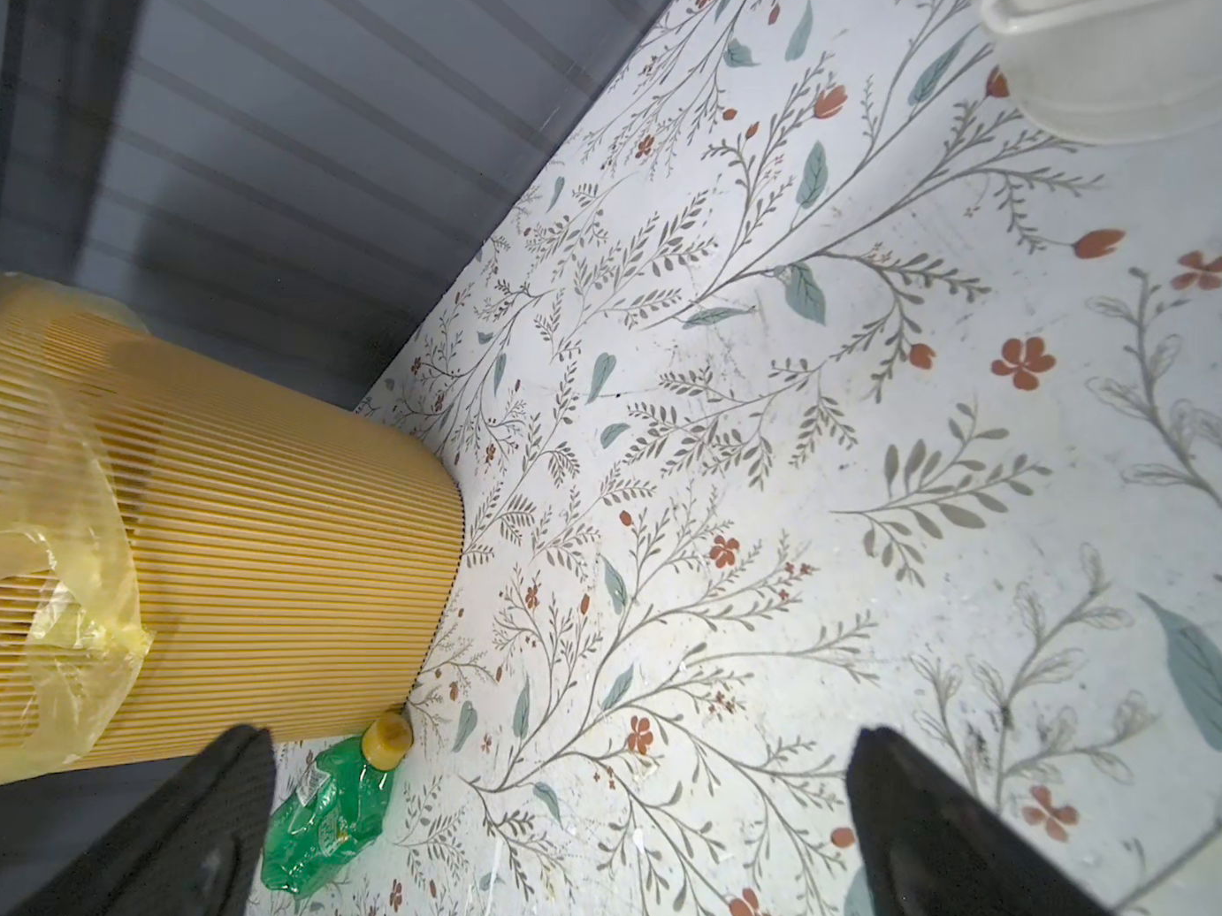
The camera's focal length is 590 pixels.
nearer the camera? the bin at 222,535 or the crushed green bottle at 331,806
bin
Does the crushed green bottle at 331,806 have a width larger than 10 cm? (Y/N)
N.
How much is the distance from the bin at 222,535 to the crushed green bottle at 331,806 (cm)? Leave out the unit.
22.0
